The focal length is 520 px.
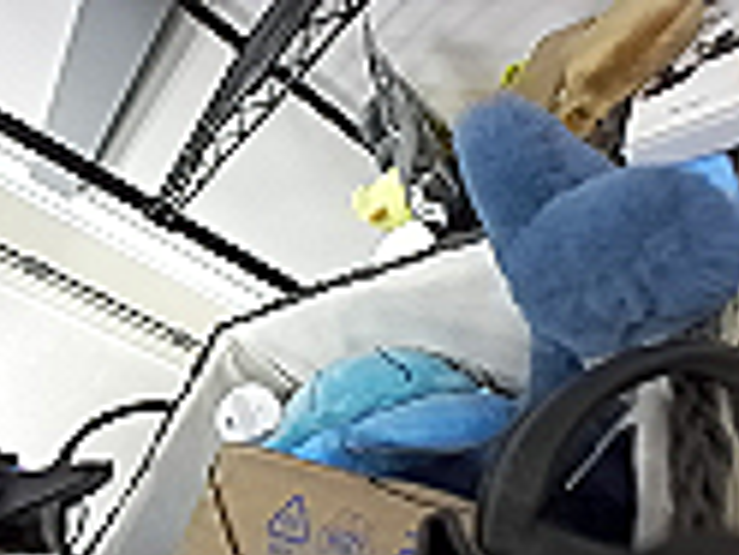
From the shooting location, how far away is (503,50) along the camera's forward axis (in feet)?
2.353

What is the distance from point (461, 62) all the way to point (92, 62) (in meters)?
0.633

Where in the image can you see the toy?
(598, 241)

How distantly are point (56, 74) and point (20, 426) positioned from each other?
1.891m

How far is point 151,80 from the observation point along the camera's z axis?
0.906 metres

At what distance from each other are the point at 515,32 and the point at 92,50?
0.691 meters

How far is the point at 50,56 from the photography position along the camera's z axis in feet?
3.114

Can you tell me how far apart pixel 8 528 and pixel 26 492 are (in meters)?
0.028

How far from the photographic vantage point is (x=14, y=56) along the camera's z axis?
0.976m

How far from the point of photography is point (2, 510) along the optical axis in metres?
0.325

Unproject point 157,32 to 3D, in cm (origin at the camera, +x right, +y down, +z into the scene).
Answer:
(-32.7, -37.9, 82.0)

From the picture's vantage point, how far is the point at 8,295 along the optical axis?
7.728 feet

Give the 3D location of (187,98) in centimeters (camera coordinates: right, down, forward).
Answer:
(-32.7, -32.3, 95.3)

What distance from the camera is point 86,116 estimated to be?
1037 millimetres

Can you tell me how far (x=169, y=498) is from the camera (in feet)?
1.180
